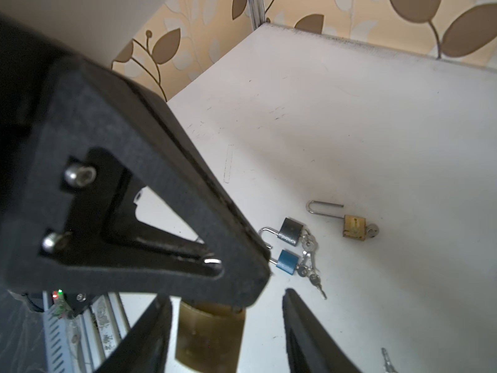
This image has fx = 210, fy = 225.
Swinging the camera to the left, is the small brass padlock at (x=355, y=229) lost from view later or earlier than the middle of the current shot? Earlier.
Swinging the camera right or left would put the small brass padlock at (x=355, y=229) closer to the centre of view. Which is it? Right.
